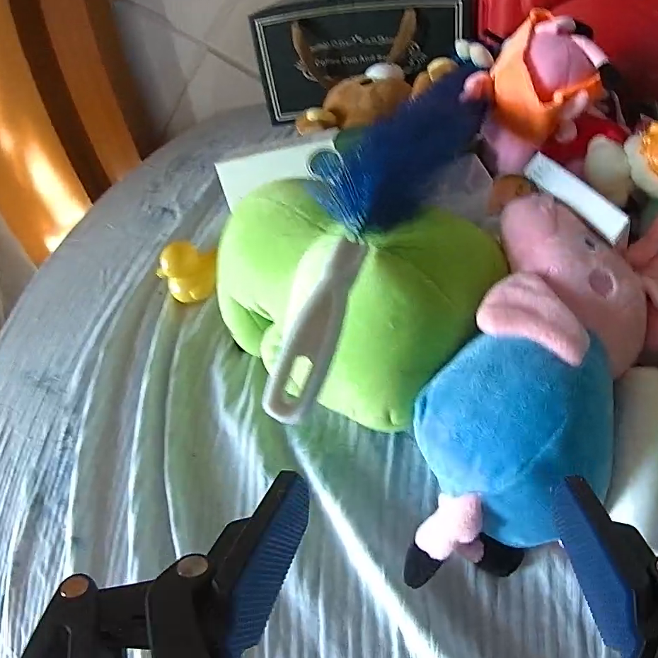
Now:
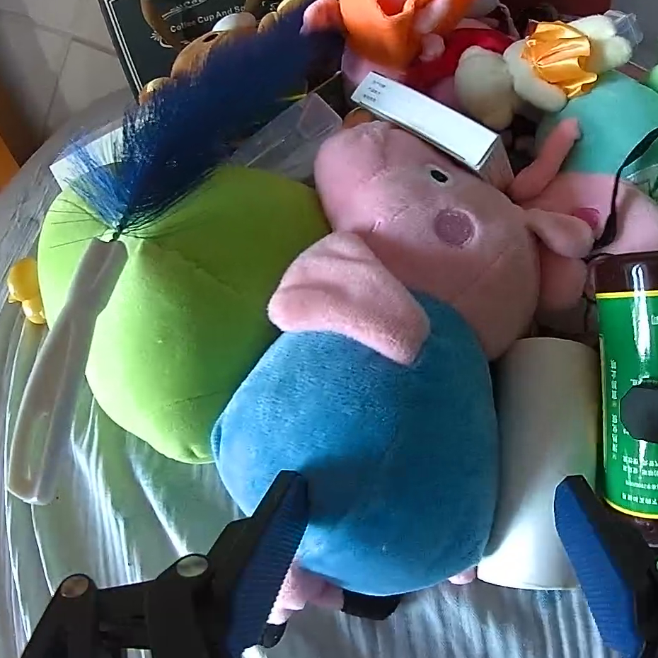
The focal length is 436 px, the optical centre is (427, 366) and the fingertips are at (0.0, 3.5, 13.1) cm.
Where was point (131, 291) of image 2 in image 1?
[366, 284]
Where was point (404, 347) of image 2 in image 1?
[576, 354]
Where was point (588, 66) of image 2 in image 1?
out of view
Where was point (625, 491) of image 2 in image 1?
out of view
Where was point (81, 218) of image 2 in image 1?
[291, 217]
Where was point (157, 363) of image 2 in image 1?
[385, 341]
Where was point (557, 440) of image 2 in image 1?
[652, 444]
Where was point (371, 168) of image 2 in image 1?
[547, 232]
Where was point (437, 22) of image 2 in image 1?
[577, 113]
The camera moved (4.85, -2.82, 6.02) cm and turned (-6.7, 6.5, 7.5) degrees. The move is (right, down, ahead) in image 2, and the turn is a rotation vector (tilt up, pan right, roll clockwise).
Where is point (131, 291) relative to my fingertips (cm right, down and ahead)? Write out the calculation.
Match in image 1: (366, 284)
Lens distortion: too large to triangulate
Depth by eye ≈ 12.3 cm
Right of the camera ≈ -10.2 cm
Down from the camera ≈ -2.6 cm
From the fingertips = (right, down, depth) − fingertips = (-10.2, -2.6, 12.3) − (0.0, 3.5, 13.1) = (-10.2, -6.1, -0.8) cm
Between the fingers? no
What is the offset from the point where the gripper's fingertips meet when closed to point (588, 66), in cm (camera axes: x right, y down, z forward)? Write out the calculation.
Match in image 1: out of view, so can't triangulate
Depth by eye ≈ 18.5 cm
Right of the camera ≈ 8.8 cm
Down from the camera ≈ -16.5 cm
From the fingertips = (right, down, depth) − fingertips = (8.8, -16.5, 18.5) − (0.0, 3.5, 13.1) = (8.8, -20.0, 5.4) cm
Between the fingers? no
